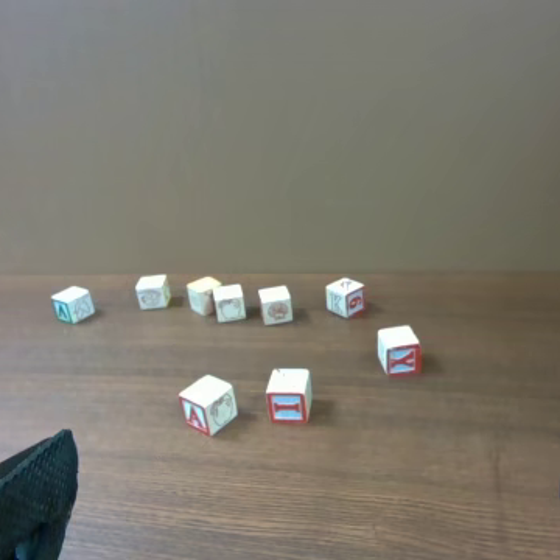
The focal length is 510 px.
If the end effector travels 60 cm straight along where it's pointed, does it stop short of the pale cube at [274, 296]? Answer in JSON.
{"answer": false}
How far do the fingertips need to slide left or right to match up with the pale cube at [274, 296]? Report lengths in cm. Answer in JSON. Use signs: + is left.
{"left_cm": 5.0}
